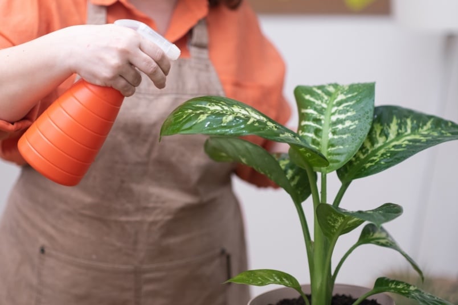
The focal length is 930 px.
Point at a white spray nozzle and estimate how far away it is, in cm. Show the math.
Location: (151, 37)
Edges: (118, 19), (179, 54)
Size in pixels = sqrt((179 - 118)^2 + (54 - 19)^2) = 70 px
True size ≈ 8.2 cm
Distance from the camera = focal length * true size / size in pixels = 930 * 8.2 / 70 = 108.9 cm
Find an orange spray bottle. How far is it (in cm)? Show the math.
Location: (79, 123)
Edges: (37, 170), (155, 33)
Size in pixels = sqrt((155 - 37)^2 + (170 - 33)^2) = 181 px
True size ≈ 20.3 cm
Distance from the camera = focal length * true size / size in pixels = 930 * 20.3 / 181 = 104.3 cm
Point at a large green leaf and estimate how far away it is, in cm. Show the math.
Location: (232, 123)
Edges: (173, 111), (327, 161)
Size in pixels = sqrt((327 - 173)^2 + (161 - 111)^2) = 162 px
True size ≈ 17.0 cm
Distance from the camera = focal length * true size / size in pixels = 930 * 17.0 / 162 = 97.6 cm
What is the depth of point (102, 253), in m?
1.40
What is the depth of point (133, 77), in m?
1.07
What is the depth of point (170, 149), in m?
1.39
